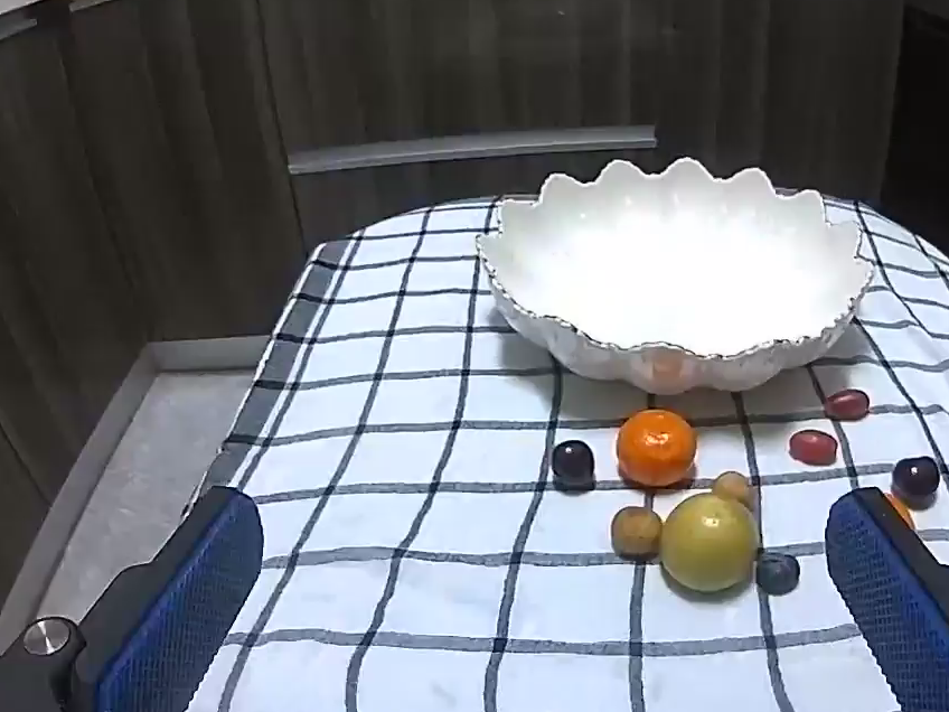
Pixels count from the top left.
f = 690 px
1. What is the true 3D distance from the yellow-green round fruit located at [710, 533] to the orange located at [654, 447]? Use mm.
72 millimeters.
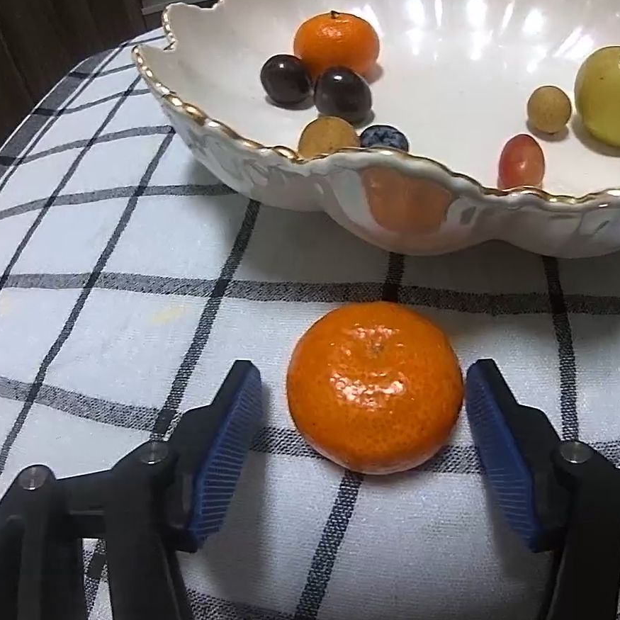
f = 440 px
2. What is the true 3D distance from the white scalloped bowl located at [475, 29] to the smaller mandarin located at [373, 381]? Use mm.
255 millimeters.
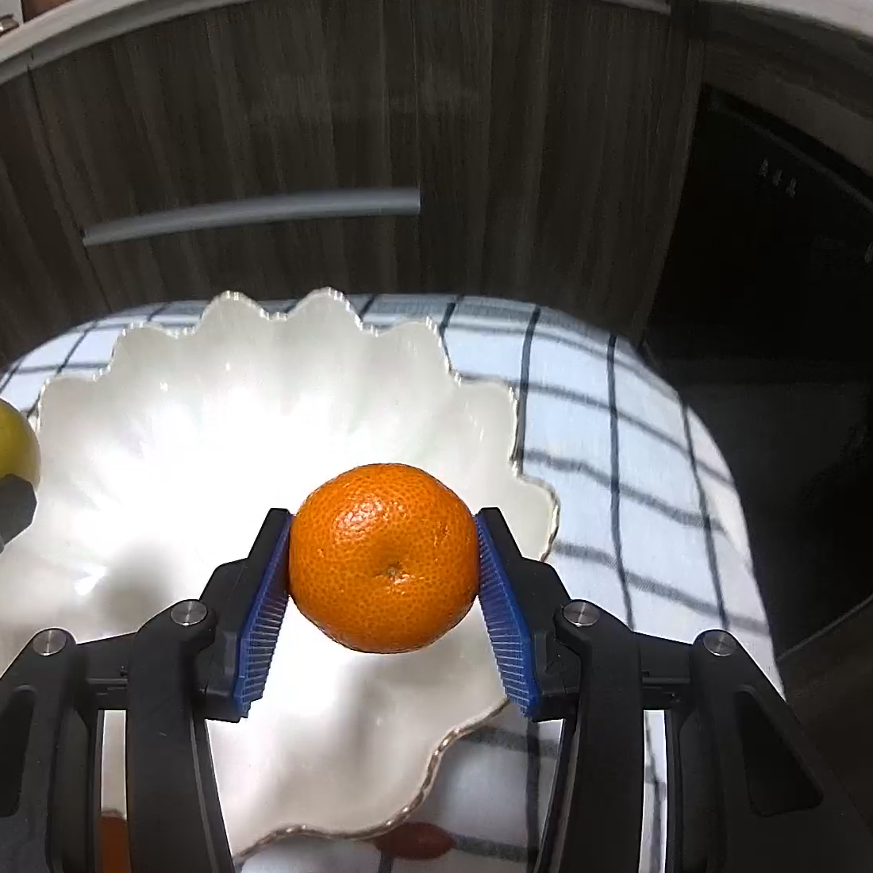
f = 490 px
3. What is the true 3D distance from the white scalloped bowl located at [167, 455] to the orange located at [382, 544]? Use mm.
220 millimeters.
